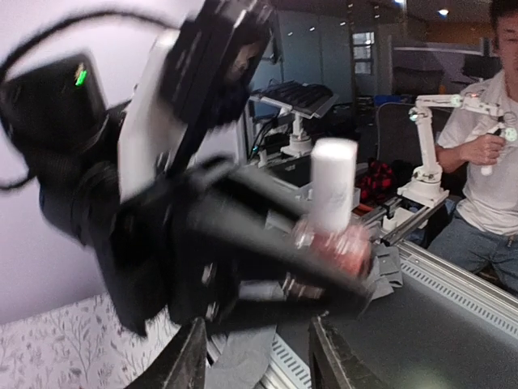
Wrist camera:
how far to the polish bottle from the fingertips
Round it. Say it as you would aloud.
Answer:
Five centimetres
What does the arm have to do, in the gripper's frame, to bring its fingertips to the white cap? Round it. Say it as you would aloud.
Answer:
Right three centimetres, up five centimetres and forward three centimetres
